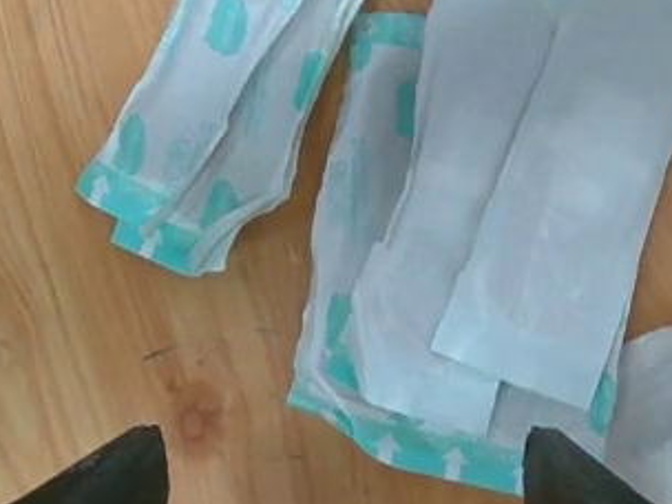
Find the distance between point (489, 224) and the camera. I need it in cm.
17.5 centimeters
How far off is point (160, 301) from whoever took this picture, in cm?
19.7 centimeters
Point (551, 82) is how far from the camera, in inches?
7.0 inches
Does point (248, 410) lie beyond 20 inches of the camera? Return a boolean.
False
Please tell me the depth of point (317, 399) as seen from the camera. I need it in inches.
7.2 inches
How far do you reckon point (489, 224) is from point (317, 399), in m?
0.047 meters
